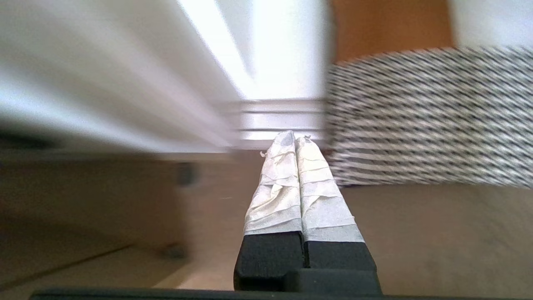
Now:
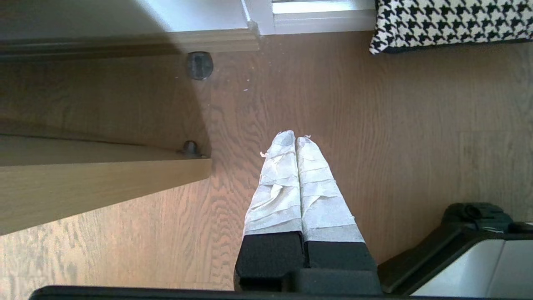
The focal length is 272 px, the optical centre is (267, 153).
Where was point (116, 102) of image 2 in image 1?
[113, 202]
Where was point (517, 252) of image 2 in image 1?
out of view
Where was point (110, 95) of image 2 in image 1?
[108, 196]
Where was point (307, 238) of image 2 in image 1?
on the gripper
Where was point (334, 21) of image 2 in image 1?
hidden
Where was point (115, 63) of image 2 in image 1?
[114, 168]
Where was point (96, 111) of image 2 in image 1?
[95, 209]
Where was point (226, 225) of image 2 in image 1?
out of view
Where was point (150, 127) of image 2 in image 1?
[141, 227]
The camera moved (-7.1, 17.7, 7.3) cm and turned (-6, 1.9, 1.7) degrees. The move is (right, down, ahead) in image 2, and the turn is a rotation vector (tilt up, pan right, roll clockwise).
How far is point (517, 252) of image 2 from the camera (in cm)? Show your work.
Same point in image 1: out of view, so can't triangulate
Depth by eye ~ 31.3 cm
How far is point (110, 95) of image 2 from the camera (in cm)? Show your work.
Same point in image 1: (108, 196)
Lens distortion: small
Corrected for the turn = (108, 196) rotated by (6, -1.9, -1.7) degrees = (99, 173)
Shift in y = 173 - 95 = 78 px
Pixels from centre = 173 - 153 = 20 px
Depth = (focal length * move down - pixels from centre * move ahead) / shift = (272 * 17.7 - 20 * 7.3) / 78 = (4814.4 - 146) / 78 = 4668.4 / 78 = 59.9 cm
